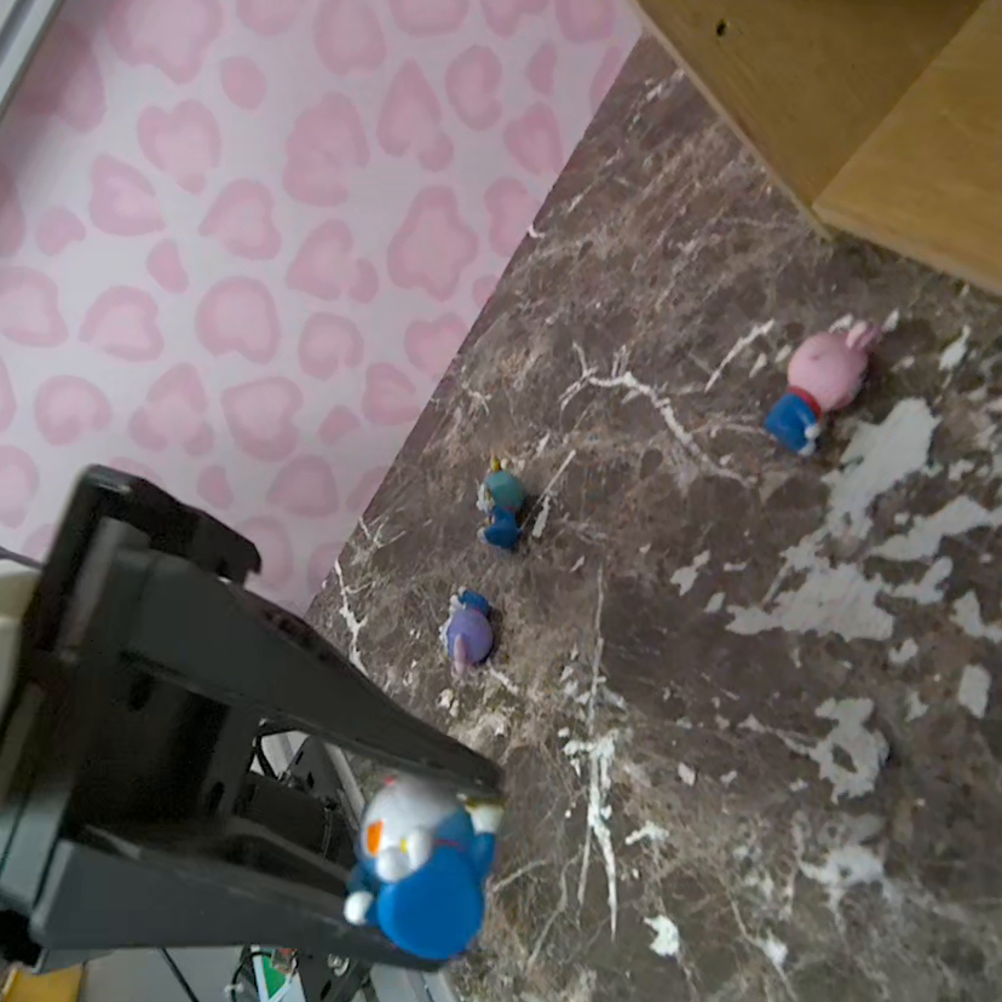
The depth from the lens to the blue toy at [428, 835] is 6 in.
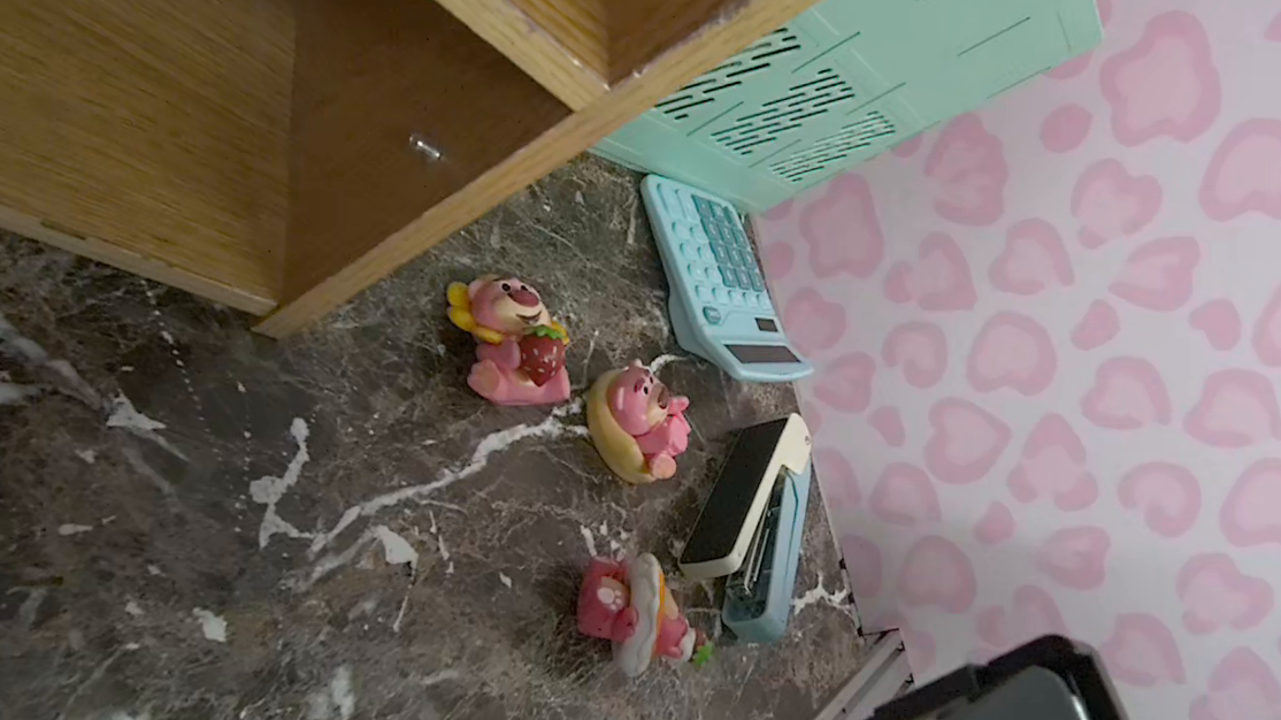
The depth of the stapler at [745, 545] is 18 in.
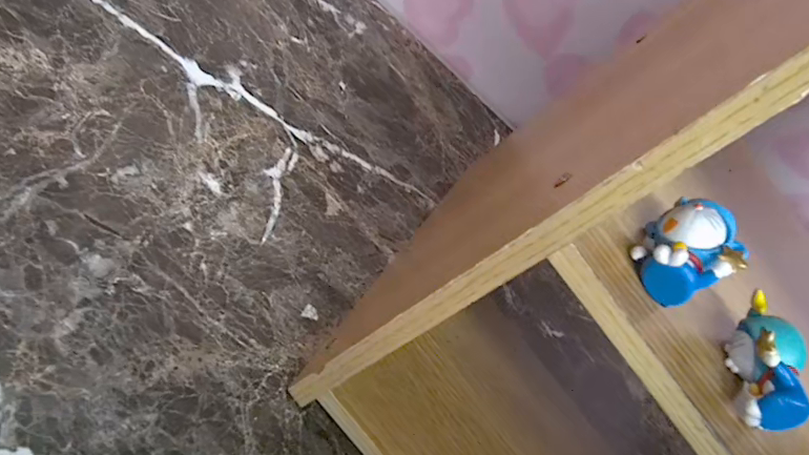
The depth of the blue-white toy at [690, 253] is 10 in.
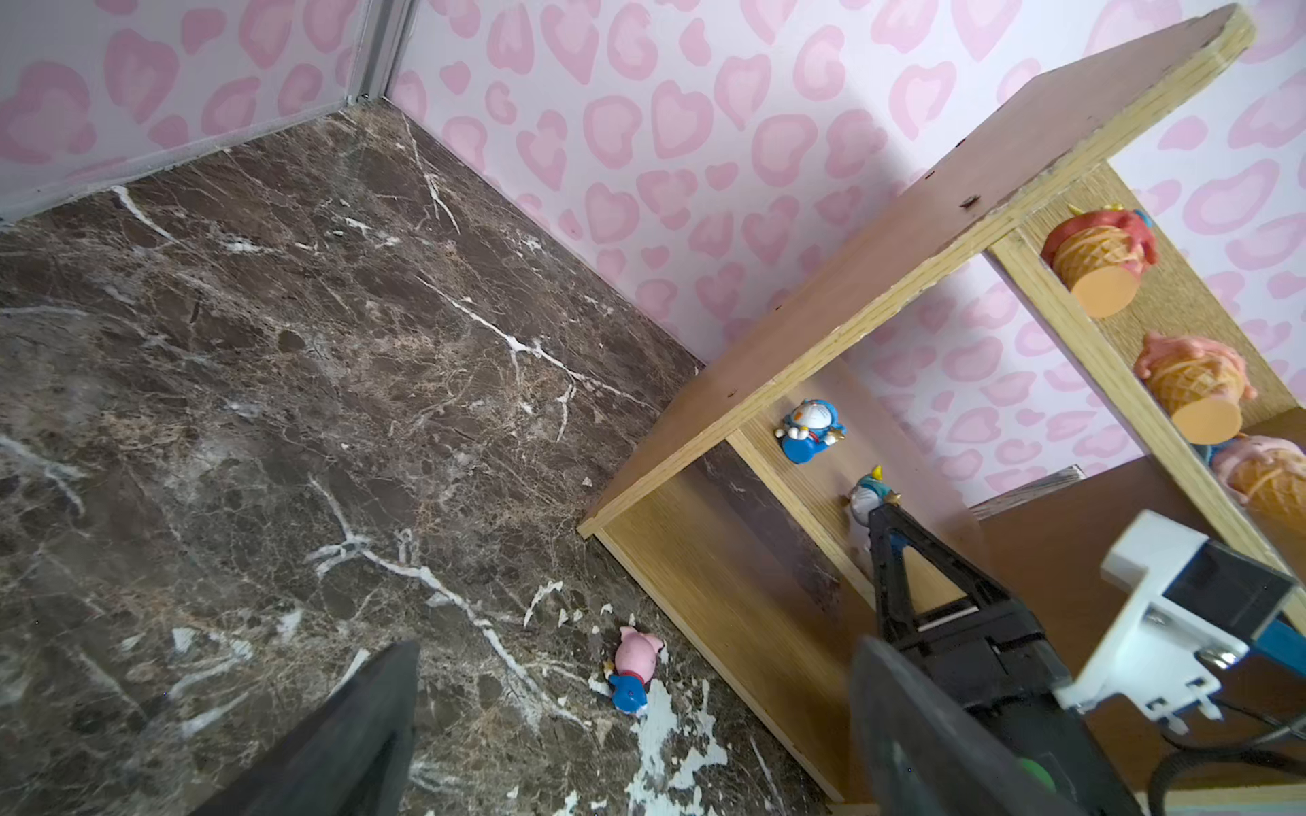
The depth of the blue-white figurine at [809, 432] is 12 in.
